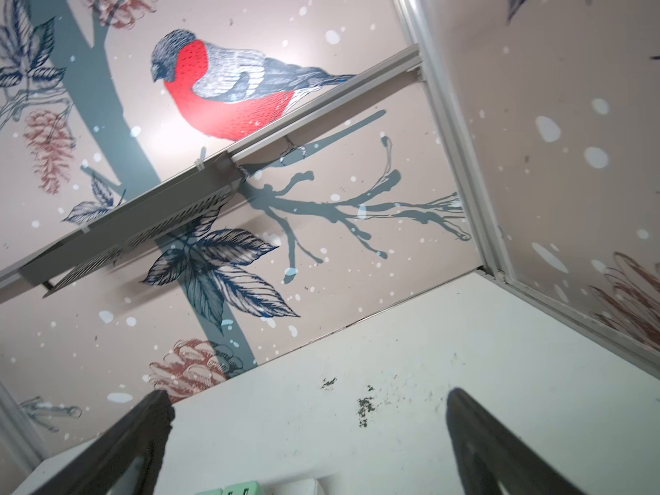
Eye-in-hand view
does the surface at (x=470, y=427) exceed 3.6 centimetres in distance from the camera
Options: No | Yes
Yes
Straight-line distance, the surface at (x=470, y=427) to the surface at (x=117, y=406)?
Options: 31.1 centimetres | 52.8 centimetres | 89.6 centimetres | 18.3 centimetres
89.6 centimetres
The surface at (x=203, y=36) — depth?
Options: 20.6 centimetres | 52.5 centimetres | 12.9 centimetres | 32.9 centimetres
52.5 centimetres
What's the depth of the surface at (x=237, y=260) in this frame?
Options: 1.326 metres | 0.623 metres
0.623 metres
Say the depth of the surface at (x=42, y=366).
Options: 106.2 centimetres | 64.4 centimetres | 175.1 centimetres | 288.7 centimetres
64.4 centimetres
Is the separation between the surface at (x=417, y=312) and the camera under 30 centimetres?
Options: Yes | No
No
